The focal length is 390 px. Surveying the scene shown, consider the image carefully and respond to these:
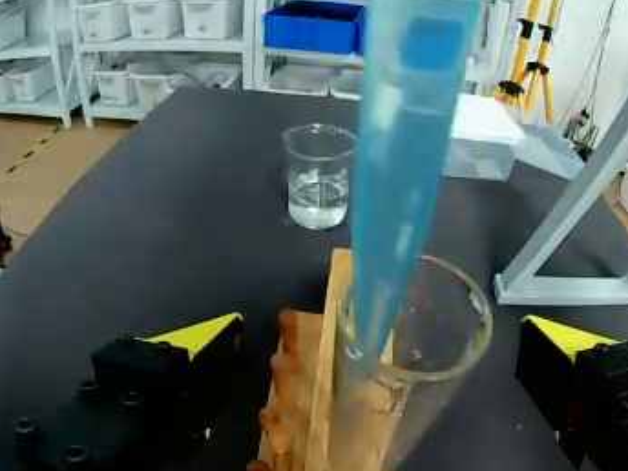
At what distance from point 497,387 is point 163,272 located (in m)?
0.286

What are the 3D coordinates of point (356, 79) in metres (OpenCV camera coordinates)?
(0.215, -0.839, 1.948)

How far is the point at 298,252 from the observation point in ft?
1.150

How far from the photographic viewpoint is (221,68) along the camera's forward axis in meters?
1.917

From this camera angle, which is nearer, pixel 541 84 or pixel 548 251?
pixel 548 251

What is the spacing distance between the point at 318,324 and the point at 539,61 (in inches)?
74.45

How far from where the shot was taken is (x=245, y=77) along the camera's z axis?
177.5 cm

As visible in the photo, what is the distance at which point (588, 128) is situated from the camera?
1997 millimetres

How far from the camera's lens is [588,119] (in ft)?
6.360

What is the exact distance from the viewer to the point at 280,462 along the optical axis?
19.4 centimetres

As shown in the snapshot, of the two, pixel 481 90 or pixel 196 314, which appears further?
pixel 481 90

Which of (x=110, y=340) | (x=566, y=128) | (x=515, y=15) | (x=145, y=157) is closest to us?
(x=110, y=340)

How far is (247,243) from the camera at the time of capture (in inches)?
14.00

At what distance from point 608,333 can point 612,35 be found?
97.48 inches

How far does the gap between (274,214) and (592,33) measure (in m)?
2.430

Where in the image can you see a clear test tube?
(411,345)

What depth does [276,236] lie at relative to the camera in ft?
1.200

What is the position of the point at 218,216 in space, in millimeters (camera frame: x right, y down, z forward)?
(-98, -18, 384)
